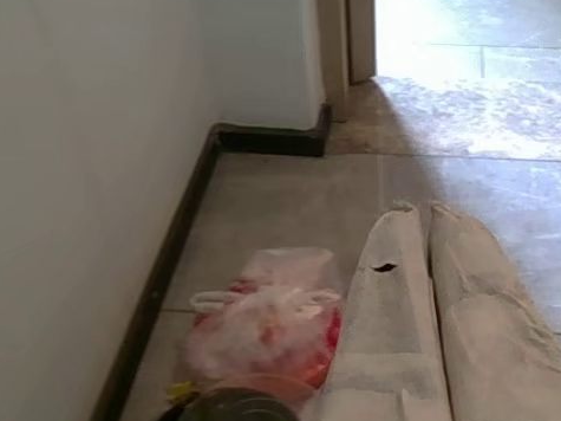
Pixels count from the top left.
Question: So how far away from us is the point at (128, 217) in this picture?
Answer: ~95.8 centimeters

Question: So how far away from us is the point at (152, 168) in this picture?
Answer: ~103.3 centimeters

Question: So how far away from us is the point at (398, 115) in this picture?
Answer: ~136.3 centimeters

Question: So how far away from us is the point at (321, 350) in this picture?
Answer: ~89.4 centimeters

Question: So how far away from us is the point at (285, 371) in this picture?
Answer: ~86.1 centimeters

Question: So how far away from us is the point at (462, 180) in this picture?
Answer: ~121.0 centimeters

